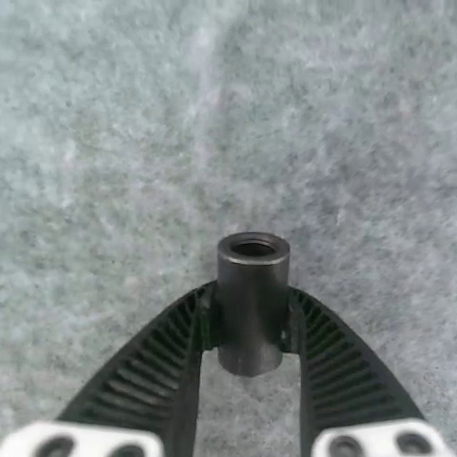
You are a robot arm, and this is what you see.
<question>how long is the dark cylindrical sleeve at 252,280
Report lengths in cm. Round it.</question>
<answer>It's 4 centimetres long.</answer>
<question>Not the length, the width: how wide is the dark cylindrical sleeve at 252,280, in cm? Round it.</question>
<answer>2 centimetres wide.</answer>
